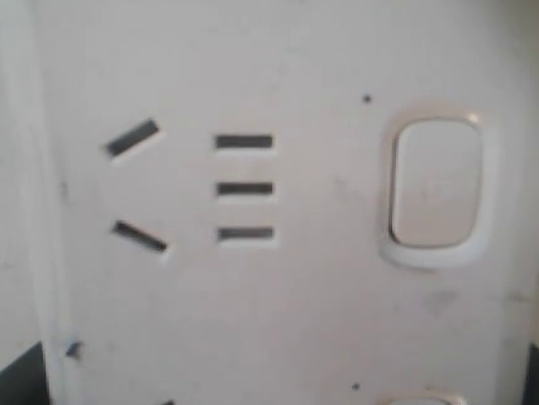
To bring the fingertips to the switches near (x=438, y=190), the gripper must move 1 cm to the right, 5 cm up and 4 cm back.
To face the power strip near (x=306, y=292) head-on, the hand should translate 0 cm to the right and 4 cm up.
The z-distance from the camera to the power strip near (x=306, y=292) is 7 cm.
